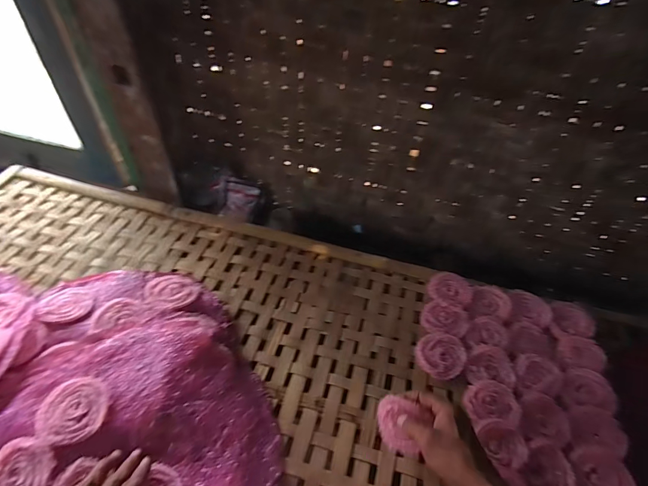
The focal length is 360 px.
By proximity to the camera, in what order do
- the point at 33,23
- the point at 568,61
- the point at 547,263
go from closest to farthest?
the point at 568,61 < the point at 33,23 < the point at 547,263

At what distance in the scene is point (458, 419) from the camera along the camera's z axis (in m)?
0.392

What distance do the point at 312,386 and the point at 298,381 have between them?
0.072 feet

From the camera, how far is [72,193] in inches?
29.65

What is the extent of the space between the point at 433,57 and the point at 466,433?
0.525 metres

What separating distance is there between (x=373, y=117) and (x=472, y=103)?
168 millimetres

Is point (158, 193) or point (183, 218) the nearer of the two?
point (183, 218)

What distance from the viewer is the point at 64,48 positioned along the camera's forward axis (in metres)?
0.654

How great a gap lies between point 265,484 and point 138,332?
0.275 metres

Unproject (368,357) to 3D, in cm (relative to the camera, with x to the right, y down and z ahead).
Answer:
(6.9, 17.9, 55.0)

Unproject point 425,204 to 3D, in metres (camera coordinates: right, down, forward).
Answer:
(0.217, -0.079, 0.770)

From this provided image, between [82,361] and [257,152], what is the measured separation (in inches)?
20.33

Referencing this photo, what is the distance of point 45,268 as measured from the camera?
62.7cm

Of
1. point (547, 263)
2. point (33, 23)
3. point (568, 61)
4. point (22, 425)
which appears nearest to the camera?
point (22, 425)

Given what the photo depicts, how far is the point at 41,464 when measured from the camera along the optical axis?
407 mm

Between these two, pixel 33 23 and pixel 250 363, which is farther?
pixel 33 23

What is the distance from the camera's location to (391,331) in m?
0.582

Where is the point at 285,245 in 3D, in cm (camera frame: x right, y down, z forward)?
(-7.3, 0.6, 69.3)

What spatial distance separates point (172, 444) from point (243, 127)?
1.962ft

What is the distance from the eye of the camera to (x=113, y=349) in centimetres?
50.2

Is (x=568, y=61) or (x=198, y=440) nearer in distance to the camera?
(x=198, y=440)

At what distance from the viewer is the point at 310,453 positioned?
1.501 feet

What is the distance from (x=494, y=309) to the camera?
608 mm
